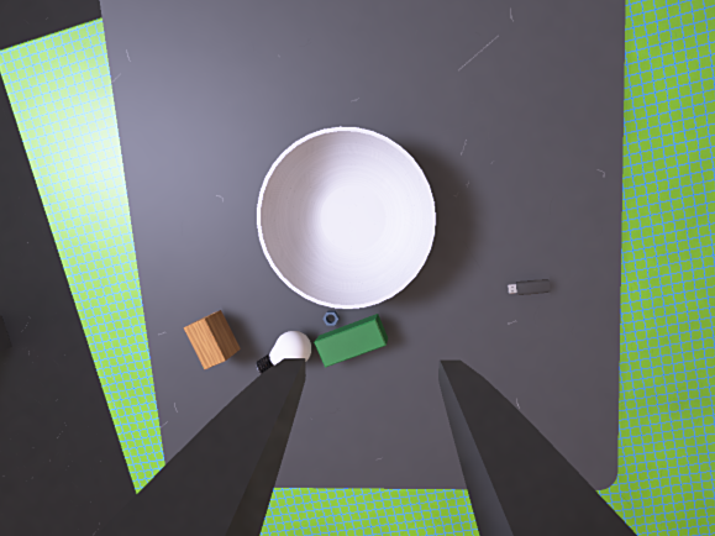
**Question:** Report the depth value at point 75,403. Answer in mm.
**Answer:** 1537 millimeters.

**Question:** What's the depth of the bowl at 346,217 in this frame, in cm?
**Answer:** Around 40.0 centimeters.

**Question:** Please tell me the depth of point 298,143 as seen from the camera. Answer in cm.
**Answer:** That's 35.4 centimeters.

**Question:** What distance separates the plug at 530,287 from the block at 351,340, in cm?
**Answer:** Estimated: 16.5 centimeters.

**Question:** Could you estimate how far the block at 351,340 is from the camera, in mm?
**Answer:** 397 millimeters from the camera.

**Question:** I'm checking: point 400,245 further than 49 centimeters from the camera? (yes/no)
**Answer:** No

